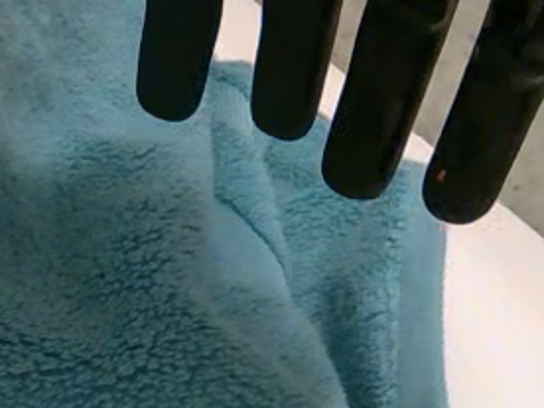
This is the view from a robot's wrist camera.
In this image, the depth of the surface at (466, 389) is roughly 35.4 cm.
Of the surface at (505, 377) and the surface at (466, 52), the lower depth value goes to the surface at (505, 377).
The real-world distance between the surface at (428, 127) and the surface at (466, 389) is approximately 36.0 cm.
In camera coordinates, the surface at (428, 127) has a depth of 68.0 cm.
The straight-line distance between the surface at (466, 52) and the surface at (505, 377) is 33.5 cm.
